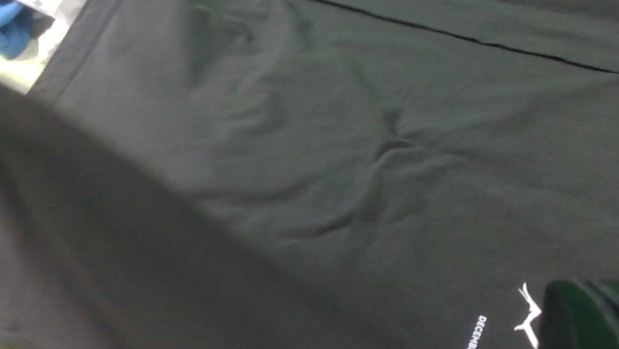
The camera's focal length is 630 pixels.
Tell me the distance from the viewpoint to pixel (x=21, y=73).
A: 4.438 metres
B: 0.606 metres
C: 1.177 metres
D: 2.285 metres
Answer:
B: 0.606 metres
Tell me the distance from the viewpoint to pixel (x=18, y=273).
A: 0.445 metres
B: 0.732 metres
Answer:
A: 0.445 metres
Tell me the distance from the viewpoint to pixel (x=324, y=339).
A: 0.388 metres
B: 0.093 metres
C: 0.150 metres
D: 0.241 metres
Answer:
A: 0.388 metres
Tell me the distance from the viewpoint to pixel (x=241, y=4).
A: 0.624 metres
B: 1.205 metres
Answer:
A: 0.624 metres
